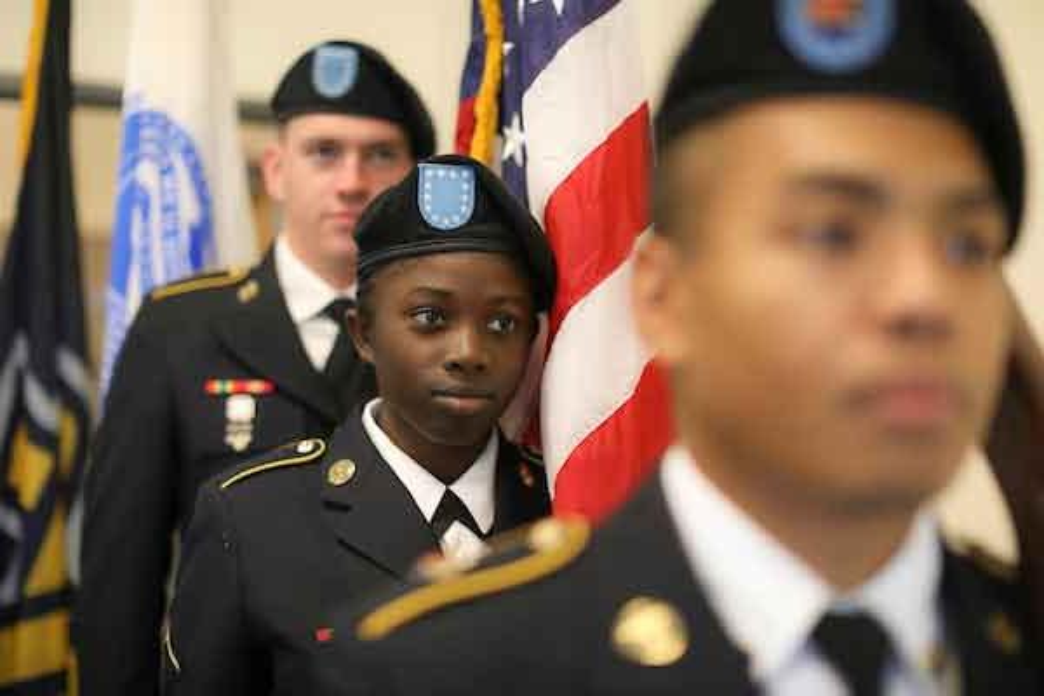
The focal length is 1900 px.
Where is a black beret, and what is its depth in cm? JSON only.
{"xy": [453, 221], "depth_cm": 159.7}
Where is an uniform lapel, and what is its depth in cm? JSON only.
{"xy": [274, 341], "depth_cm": 202.8}
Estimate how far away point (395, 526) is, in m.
1.554
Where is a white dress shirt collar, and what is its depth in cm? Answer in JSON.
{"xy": [782, 575], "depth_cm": 102.5}
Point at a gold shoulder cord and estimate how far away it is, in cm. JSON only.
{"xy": [277, 463], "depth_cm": 163.8}
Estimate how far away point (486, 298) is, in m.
1.570
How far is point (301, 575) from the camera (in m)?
1.549
